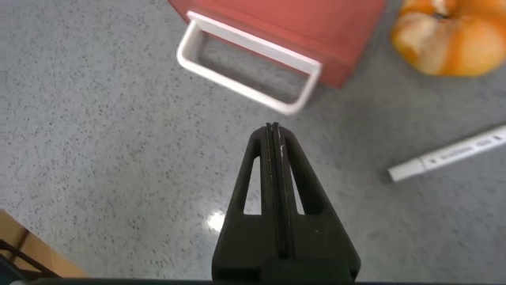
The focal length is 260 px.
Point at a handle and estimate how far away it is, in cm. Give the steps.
Location: (202, 23)
Edge pixels: (182, 37), (310, 92)
Size in pixels = √((310 - 182)² + (92 - 37)²) = 139 px
Real size ≈ 14.9 cm
Distance = focal length · real size / size in pixels = 260 · 14.9 / 139 = 27.9 cm
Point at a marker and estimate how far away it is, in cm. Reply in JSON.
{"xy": [487, 141], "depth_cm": 24.3}
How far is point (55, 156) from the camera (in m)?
0.346
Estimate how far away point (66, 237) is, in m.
0.335
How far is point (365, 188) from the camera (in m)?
0.273
